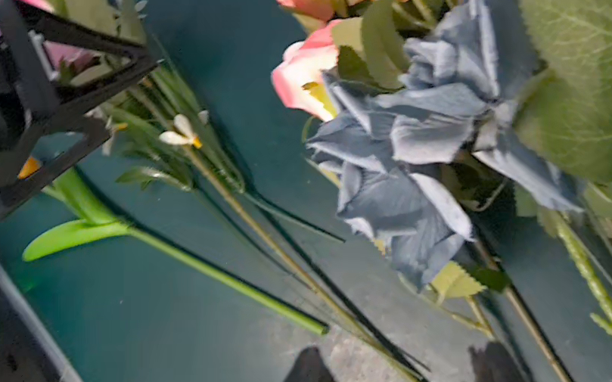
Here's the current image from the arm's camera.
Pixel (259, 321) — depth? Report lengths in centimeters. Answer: 33.8 centimeters
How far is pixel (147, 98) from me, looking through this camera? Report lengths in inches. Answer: 15.4 inches
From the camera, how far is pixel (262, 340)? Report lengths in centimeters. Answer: 33.5 centimeters
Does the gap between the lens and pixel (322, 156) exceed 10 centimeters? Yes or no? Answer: yes
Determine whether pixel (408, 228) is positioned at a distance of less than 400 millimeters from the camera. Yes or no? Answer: yes
